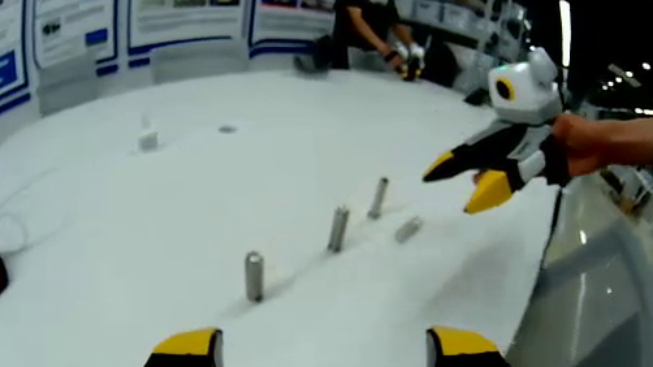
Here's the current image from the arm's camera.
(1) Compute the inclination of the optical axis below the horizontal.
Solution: 32°
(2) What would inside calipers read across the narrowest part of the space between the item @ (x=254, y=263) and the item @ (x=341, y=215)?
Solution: 96 millimetres
